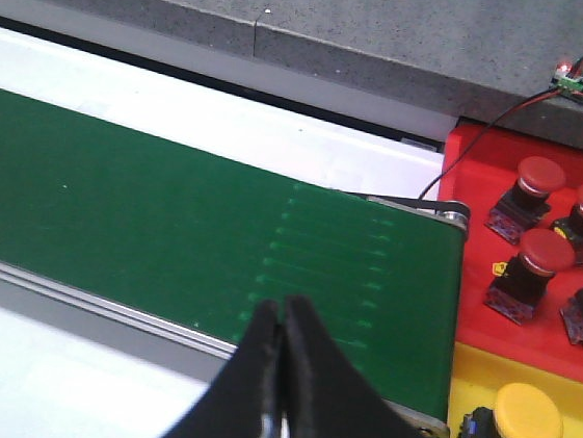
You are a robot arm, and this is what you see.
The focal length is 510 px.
Measured from the camera, the closer of the yellow tray at [581, 419] and the red tray at [479, 263] is the yellow tray.
The camera is separated from the small green circuit board at [573, 76] by 46.7cm.
Measured from the camera, the point at [447, 18] is 54.4cm away.
The red tray at [479, 263] and the small green circuit board at [573, 76] sit about 19.0cm from each other.
Seen from the camera, the point at [469, 156] lies at a depth of 53.8cm.
A straight line from the yellow tray at [581, 419] to the point at [174, 187] would be 33.5cm long.
